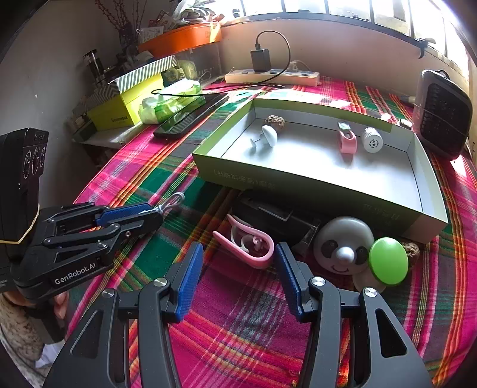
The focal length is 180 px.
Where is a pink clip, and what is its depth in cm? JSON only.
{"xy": [255, 236], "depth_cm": 12.5}
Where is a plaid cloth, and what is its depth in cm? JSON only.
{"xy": [239, 336], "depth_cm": 9.7}
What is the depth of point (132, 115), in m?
0.363
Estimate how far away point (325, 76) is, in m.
0.424
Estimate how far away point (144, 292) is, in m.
0.067
